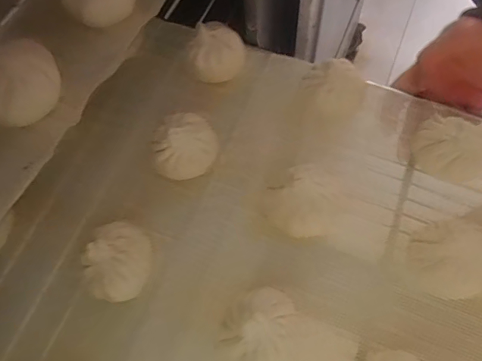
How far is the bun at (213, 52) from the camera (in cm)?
40.4
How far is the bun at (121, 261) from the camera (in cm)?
31.9
